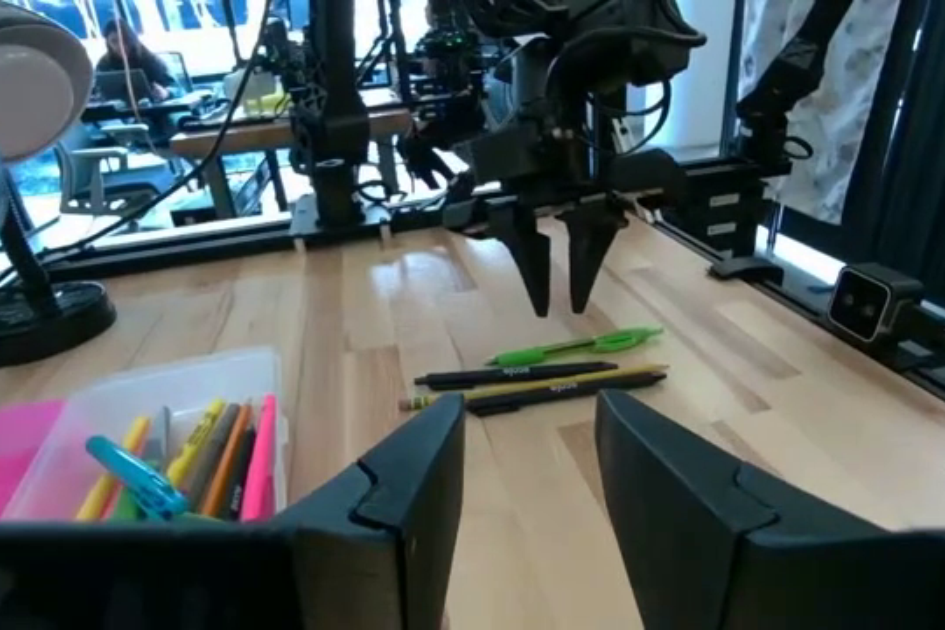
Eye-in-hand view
If you covered the right half of this photo with your hand, would most of the yellow pencil at (98, 499) still be visible?
=> yes
If a laser pointer held at the yellow pencil at (98, 499) put its dot on the green pen at (627, 338), in which direction across the image was it shining, right or left?
=> right
Starting your eye at the blue pen at (160, 499) in the image and moving it to the green pen at (627, 338), does your gaze move right or left?
=> right
Compared with the yellow pencil at (98, 499), does the green pen at (627, 338) have more room between it and the photo's top edge?
=> no
Which way does the blue pen at (160, 499) travel if it's shoved inward, toward the photo's middle, right or left?
=> right
